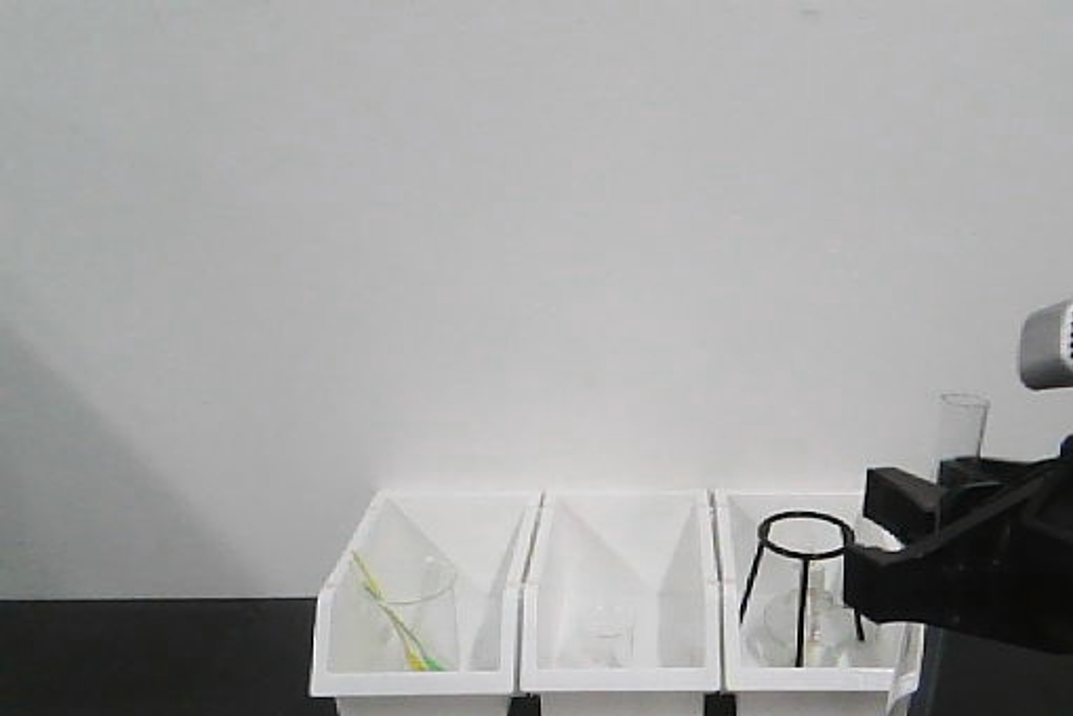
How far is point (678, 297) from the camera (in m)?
0.91
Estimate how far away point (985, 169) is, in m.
0.87
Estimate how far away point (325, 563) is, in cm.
100.5
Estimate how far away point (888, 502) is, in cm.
38.4
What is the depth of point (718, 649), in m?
0.80
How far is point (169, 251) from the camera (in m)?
0.88
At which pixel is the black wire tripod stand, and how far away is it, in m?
(766, 544), 0.980 m
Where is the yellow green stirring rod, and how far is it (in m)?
(417, 651), 0.903 m
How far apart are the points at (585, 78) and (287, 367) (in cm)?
36.6
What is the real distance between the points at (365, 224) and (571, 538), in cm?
33.4
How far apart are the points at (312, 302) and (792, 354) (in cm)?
42.5
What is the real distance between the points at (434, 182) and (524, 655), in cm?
40.0
